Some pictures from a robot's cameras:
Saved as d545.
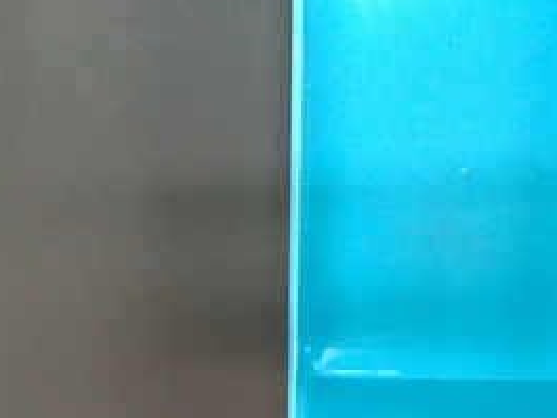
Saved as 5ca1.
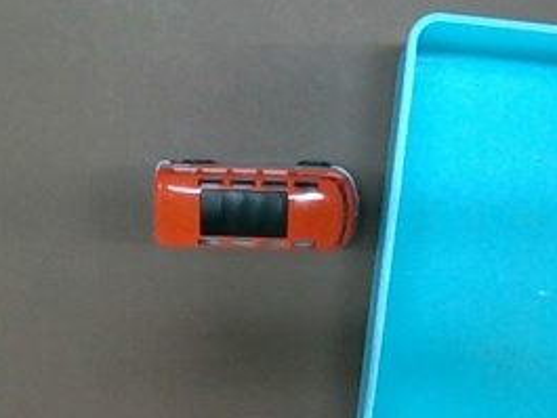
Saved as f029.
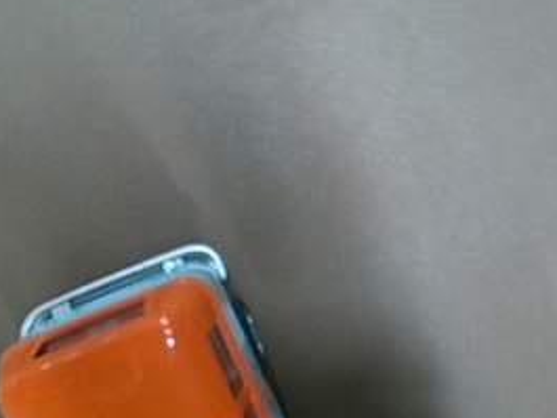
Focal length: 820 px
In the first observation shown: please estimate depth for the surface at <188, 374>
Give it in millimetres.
585
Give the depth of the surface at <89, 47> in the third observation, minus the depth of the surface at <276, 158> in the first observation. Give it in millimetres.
-363
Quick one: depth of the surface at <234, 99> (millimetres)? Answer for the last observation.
194
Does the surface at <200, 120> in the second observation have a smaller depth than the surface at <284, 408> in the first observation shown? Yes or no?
Yes.
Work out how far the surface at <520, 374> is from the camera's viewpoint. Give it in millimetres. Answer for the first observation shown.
578
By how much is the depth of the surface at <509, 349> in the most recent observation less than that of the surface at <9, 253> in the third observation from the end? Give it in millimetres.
371
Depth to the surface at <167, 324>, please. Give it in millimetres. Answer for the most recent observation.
143
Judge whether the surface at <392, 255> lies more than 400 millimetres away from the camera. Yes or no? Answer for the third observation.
No.
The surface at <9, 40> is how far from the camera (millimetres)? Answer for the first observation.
542
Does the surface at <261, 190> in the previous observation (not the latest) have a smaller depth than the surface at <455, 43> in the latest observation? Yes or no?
No.
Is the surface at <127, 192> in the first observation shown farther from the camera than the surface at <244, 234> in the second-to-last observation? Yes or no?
Yes.
